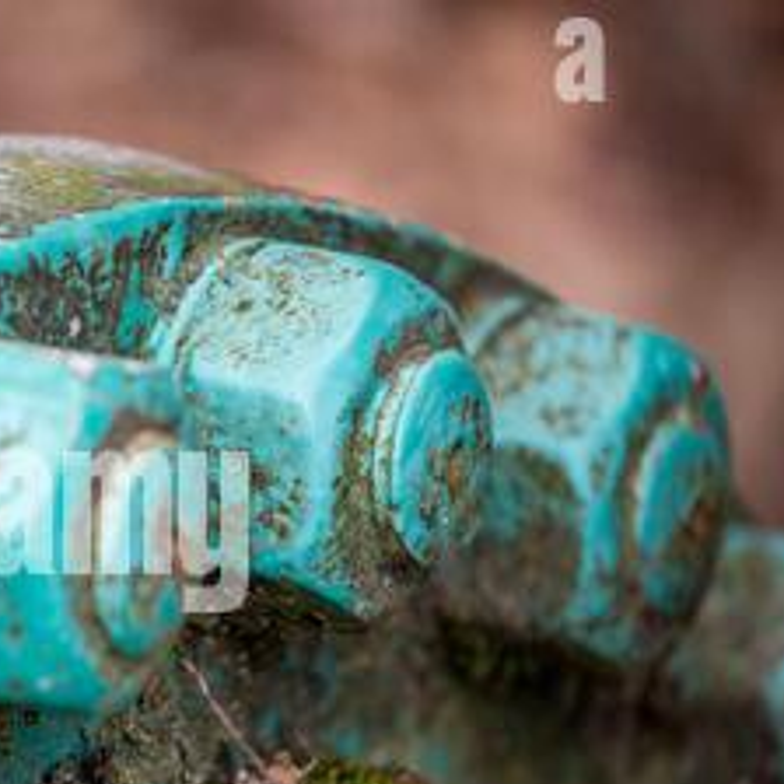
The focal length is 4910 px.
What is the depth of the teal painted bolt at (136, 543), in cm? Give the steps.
Edge pixels: (132, 435), (144, 656)
Real size ≈ 2.4 cm
Size in pixels = √((144 − 132)² + (656 − 435)²) = 221 px
Distance from the camera = focal length × real size ÷ size in pixels = 4910 × 2.4 ÷ 221 = 53.3 cm
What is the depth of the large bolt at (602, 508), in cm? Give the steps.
Edge pixels: (634, 323), (574, 652)
Real size ≈ 4.4 cm
Size in pixels = √((634 − 574)² + (652 − 323)²) = 334 px
Distance from the camera = focal length × real size ÷ size in pixels = 4910 × 4.4 ÷ 334 = 64.7 cm
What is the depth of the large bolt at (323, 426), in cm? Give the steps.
Edge pixels: (340, 250), (342, 611)
Real size ≈ 4.3 cm
Size in pixels = √((342 − 340)² + (611 − 250)²) = 361 px
Distance from the camera = focal length × real size ÷ size in pixels = 4910 × 4.3 ÷ 361 = 58.5 cm
